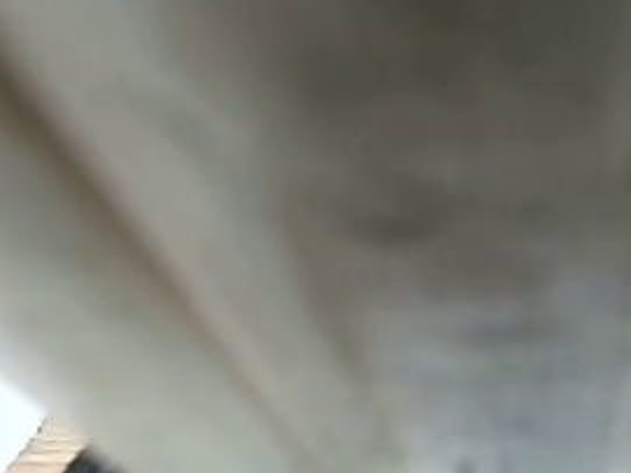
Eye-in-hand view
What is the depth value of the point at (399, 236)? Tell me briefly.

The point at (399, 236) lies at roughly 1.9 in from the camera.

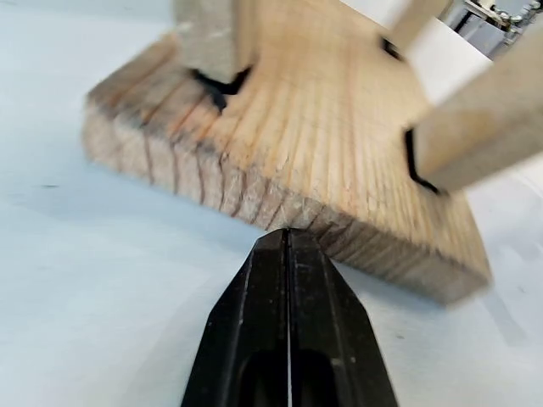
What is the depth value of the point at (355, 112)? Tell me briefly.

The point at (355, 112) lies at roughly 5.0 in from the camera.

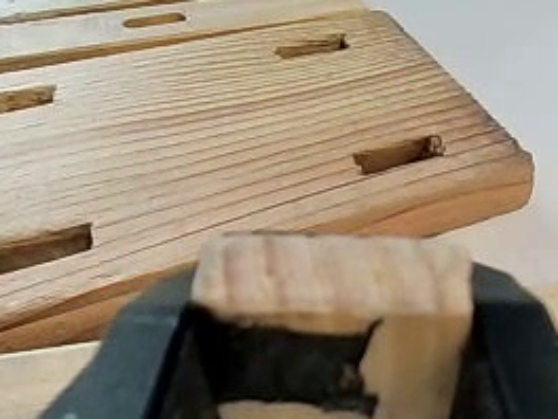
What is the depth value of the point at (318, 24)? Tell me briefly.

The point at (318, 24) lies at roughly 11.6 in from the camera.

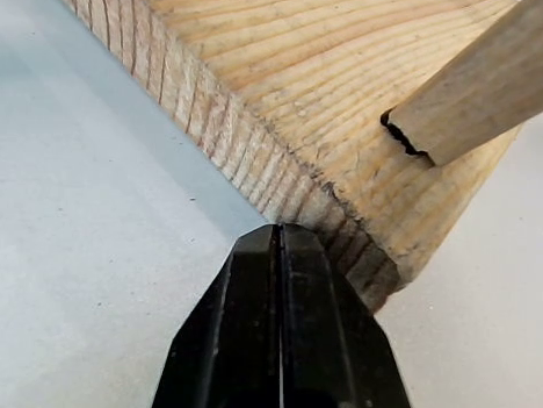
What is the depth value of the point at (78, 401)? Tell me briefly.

The point at (78, 401) lies at roughly 2.8 in from the camera.

